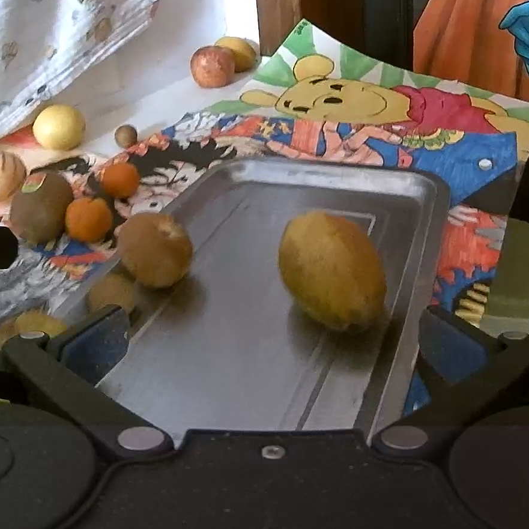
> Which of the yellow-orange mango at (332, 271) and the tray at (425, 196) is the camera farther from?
the tray
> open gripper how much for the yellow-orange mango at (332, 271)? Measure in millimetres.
50 millimetres
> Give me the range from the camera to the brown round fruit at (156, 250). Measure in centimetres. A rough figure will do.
26 centimetres
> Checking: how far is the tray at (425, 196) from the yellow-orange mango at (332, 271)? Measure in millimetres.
139 millimetres
